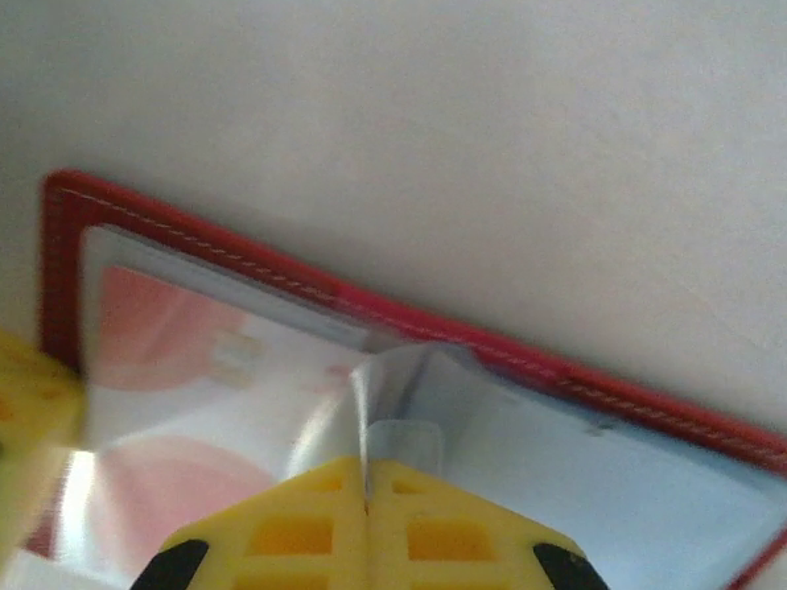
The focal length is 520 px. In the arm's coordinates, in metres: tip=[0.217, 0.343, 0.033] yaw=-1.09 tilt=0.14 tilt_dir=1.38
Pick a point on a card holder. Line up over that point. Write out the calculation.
Card holder: at (497, 351)
Where the gripper would land: (373, 460)
Gap right in the image ≈ 0.023 m
Gap up in the image ≈ 0.021 m
Image right, in the arm's axes = (cos(yaw), sin(yaw)) = (cos(-1.09), sin(-1.09)) = (0.462, -0.887)
Image up, in the arm's axes = (-sin(yaw), cos(yaw)) = (0.887, 0.462)
Move = gap right × image right + gap up × image up = 0.023 × (0.462, -0.887) + 0.021 × (0.887, 0.462) = (0.029, -0.011) m
New position = tip + move = (0.217, 0.343) + (0.029, -0.011) = (0.246, 0.332) m
Length of the move = √(0.029² + (-0.011)²) = 0.031 m
Lined up before the move (within 0.02 m)? 0.031 ≥ 0.02, so no
